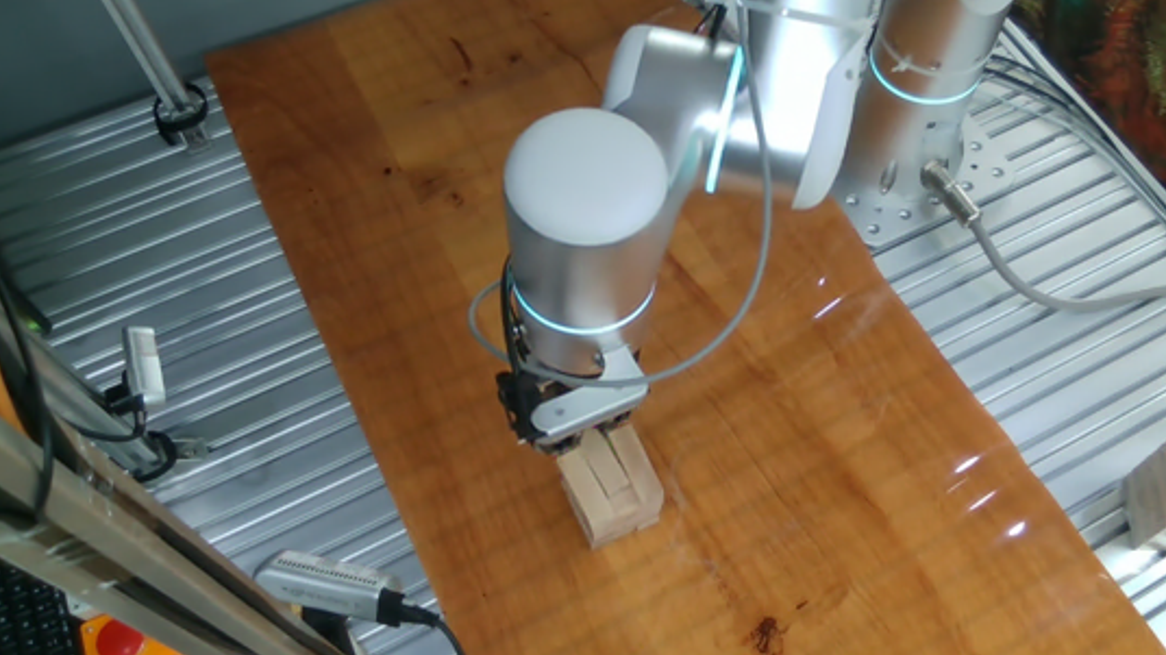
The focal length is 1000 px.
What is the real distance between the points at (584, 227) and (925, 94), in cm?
64.2
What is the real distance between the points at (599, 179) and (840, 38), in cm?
19.8
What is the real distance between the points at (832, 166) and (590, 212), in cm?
19.0
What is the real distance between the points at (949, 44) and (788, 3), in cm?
44.8
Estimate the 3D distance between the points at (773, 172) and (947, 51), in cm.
45.3
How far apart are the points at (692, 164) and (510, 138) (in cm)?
12.6
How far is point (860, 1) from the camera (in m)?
0.620
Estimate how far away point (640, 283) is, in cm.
63.2
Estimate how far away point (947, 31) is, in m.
0.990
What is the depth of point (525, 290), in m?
0.643
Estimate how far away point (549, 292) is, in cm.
62.1
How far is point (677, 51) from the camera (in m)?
0.647
